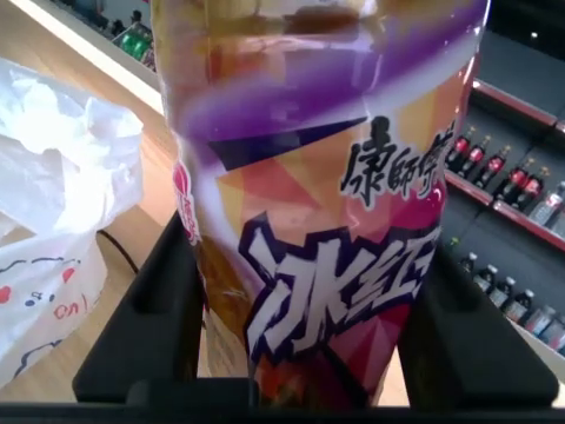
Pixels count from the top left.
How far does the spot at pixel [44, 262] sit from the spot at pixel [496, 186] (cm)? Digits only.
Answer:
189.3
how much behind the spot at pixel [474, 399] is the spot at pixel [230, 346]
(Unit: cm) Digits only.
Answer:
2.2
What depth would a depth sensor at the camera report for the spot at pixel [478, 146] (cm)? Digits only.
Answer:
180.5
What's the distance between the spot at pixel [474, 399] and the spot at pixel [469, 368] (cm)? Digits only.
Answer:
0.5
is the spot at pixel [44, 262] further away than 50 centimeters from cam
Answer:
No.
